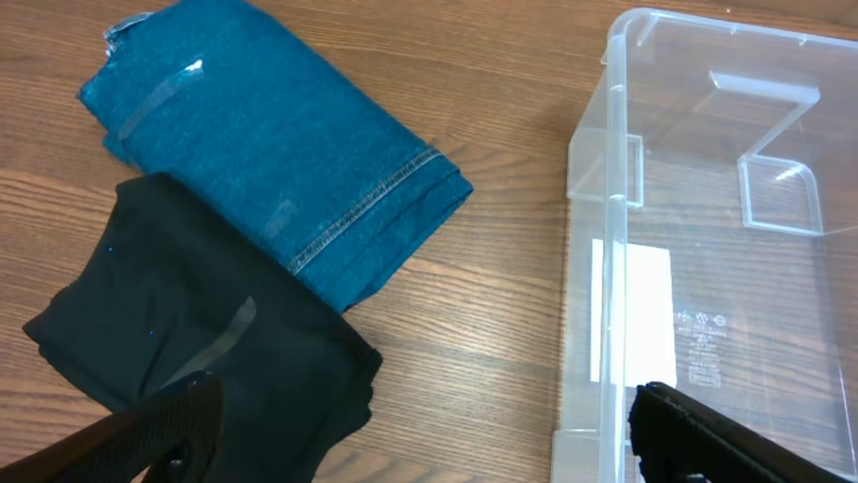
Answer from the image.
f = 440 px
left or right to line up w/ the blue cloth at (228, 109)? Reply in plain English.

Left, that's it.

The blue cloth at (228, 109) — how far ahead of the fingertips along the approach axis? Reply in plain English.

0.296 m.

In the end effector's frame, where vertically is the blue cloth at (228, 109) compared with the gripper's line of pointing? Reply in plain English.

Nudge it 0.014 m up.

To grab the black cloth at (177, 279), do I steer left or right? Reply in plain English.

Left for the black cloth at (177, 279).

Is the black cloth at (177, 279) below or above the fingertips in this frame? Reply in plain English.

The black cloth at (177, 279) appears above the fingertips in the frame.

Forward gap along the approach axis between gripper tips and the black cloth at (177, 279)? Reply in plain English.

Around 0.198 m forward.

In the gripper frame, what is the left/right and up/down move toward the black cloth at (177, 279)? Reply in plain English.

Move the gripper 0.183 m left and 0.090 m down.

